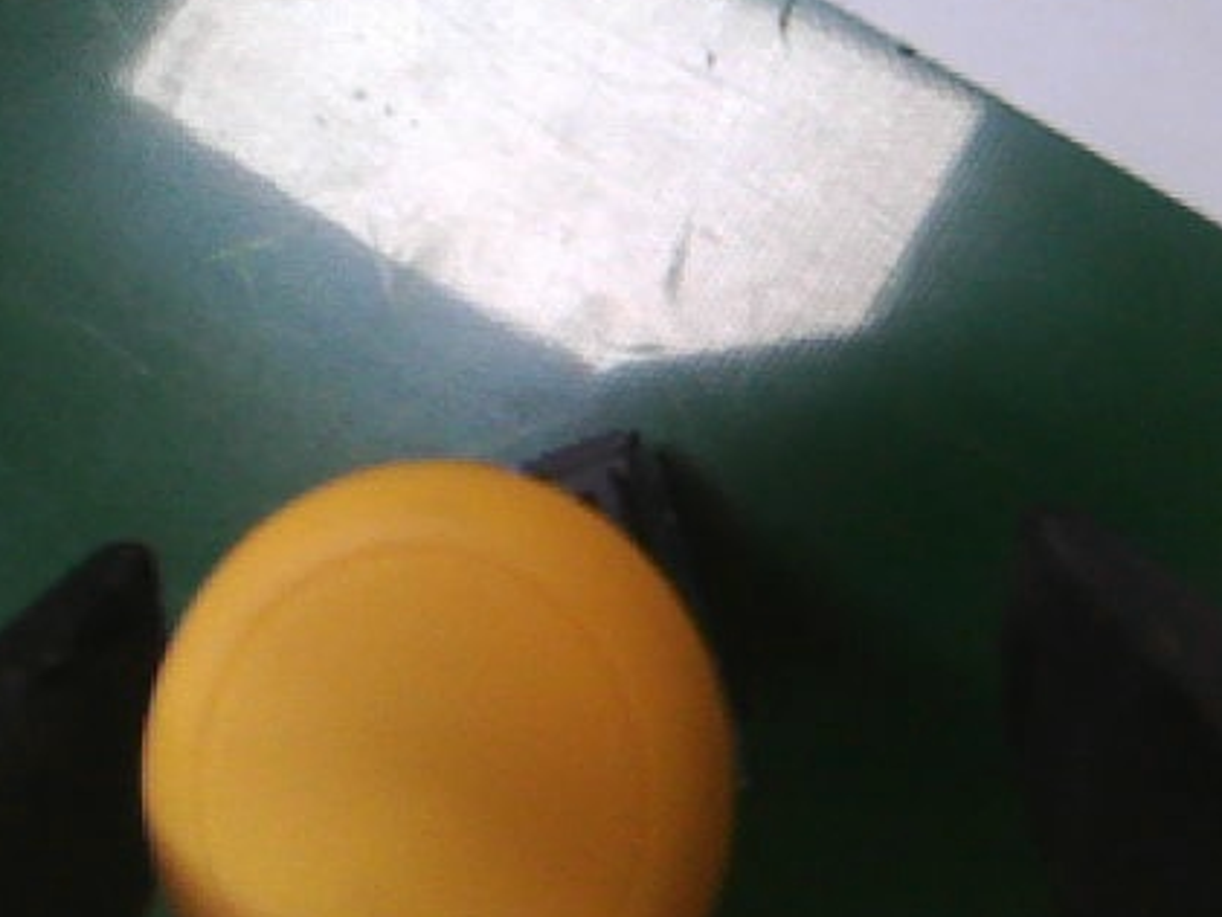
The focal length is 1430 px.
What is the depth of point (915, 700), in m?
0.157
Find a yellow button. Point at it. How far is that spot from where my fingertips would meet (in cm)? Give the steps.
Where the fingertips would meet: at (610, 640), depth ≈ 11.7 cm
Yellow button: at (439, 738), depth ≈ 7.9 cm
Forward = object depth - fingertip depth = 7.9 - 11.7 = -3.8 cm
Right of the fingertips ≈ -1.0 cm
Down from the fingertips ≈ -0.5 cm
Straight-line distance = √(forward² + right² + down²) = √((-3.8)² + (-1.0)² + (-0.5)²) = 4.0 cm
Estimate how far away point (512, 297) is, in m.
0.168
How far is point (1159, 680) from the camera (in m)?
0.088
